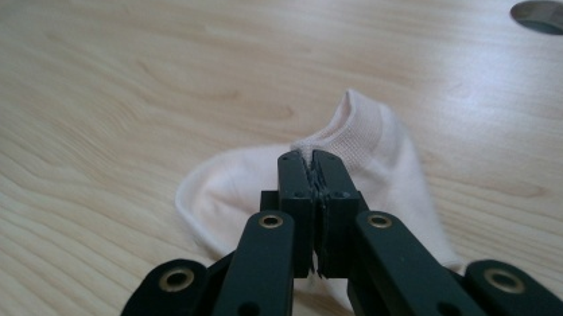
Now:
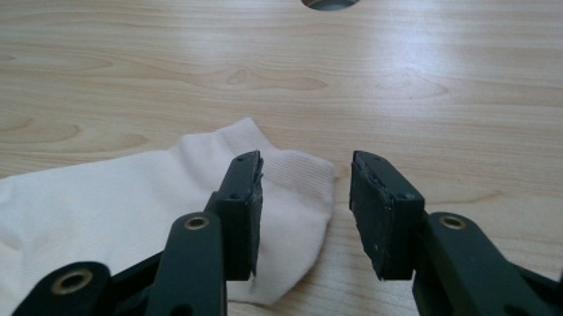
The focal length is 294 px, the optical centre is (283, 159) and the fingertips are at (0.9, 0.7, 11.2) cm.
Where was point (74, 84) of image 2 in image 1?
[274, 64]
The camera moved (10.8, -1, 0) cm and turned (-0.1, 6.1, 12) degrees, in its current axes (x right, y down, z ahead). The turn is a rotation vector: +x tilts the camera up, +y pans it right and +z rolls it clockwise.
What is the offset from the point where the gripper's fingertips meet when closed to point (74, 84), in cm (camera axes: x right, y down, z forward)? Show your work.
Same point in image 1: (274, 64)
Lens distortion: small
Corrected for the turn = (274, 64) rotated by (0.1, -6.1, -12) degrees = (223, 70)
Disparity in x = 223 - 74 = 149 px
Pixels from centre = 223 - 283 = -60 px
Depth = (focal length * move right - pixels from centre * move ahead) / disparity = (294 * 10.8 - (-60) * 0) / 149 = (3175.2 - 0) / 149 = 3175.2 / 149 = 21.3 cm
Right of the camera: about -15.3 cm
Down from the camera: about -5.6 cm
Offset = (right, down, depth) - fingertips = (-15.3, -5.6, 21.3) - (0.9, 0.7, 11.2) = (-16.2, -6.3, 10.1) cm
Between the fingers? no
